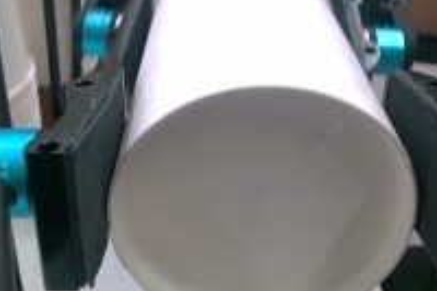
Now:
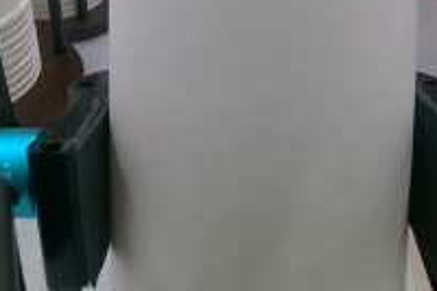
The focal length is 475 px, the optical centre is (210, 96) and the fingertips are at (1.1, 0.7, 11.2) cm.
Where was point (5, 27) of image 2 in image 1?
[16, 97]
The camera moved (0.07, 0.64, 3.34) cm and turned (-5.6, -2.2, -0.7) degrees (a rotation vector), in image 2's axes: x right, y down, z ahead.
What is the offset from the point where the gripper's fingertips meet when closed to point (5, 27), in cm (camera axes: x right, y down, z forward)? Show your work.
In image 1: (16, 97)
Lens distortion: small
Without the rotation = (16, 97) rotated by (5.6, 2.2, 0.7) degrees = (36, 49)
Disparity in x = 36 − 5 = 31 px
Pixels from centre = 36 − 210 = -174 px
Depth = (focal length × move right − pixels from centre × move ahead) ÷ disparity = (475 × 0.07 − (-174) × 3.34) ÷ 31 = (33.25 − (-581.16)) ÷ 31 = 614.41 ÷ 31 = 19.8 cm
Right of the camera = (x − centre x) × depth ÷ focal length = (5 − 210) × 19.8 ÷ 475 = -8.5 cm
Down from the camera = (y − centre y) × depth ÷ focal length = (27 − 96) × 19.8 ÷ 475 = -2.9 cm
From the fingertips = (right, down, depth) − fingertips = (-8.5, -2.9, 19.8) − (1.1, 0.7, 11.2) = (-9.6, -3.6, 8.6) cm
If I closed now, would that point be between the fingertips? no
